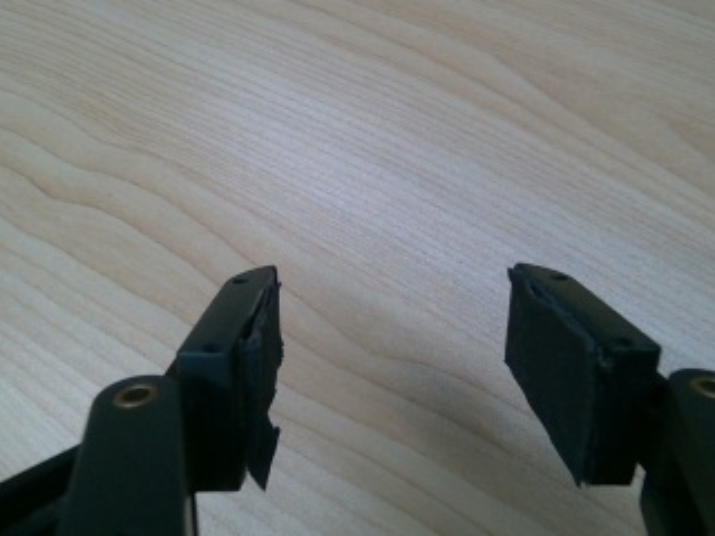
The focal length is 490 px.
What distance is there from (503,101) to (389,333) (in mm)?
92

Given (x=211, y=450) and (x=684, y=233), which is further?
(x=684, y=233)

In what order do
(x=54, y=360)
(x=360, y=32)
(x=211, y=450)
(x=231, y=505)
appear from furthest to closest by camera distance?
(x=360, y=32) > (x=54, y=360) > (x=231, y=505) > (x=211, y=450)

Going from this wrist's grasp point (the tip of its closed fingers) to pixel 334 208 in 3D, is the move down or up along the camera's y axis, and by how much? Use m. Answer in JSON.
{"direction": "up", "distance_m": 0.028}

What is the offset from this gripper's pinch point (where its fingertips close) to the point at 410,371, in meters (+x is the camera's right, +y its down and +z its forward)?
(0.007, 0.022, 0.028)

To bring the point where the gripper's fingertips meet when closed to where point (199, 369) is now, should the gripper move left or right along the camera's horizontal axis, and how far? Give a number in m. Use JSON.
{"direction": "left", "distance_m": 0.030}

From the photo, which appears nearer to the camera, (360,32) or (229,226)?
(229,226)

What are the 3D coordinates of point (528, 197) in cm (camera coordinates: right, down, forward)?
(5.5, -2.3, 15.7)

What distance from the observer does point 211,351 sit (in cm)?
6.9

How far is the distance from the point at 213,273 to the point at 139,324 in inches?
1.12

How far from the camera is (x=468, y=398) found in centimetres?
13.7

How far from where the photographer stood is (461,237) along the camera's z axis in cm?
15.4

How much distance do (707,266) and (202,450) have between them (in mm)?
147

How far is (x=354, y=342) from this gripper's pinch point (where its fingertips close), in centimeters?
3.7

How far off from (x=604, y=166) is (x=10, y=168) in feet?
0.707

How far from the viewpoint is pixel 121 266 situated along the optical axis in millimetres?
164

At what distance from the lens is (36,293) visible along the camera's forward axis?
16.4cm

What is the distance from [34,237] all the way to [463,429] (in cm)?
16.0

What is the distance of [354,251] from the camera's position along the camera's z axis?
157 millimetres

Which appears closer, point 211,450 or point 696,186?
point 211,450

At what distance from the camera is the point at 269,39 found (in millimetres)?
193

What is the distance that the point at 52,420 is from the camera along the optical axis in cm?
14.7

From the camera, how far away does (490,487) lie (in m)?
0.128

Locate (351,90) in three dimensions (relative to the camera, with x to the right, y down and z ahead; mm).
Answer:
(-2, -66, 180)

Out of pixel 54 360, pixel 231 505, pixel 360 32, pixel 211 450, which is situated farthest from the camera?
pixel 360 32

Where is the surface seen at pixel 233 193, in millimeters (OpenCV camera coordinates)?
(-43, -26, 169)

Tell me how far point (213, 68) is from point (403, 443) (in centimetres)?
15.7
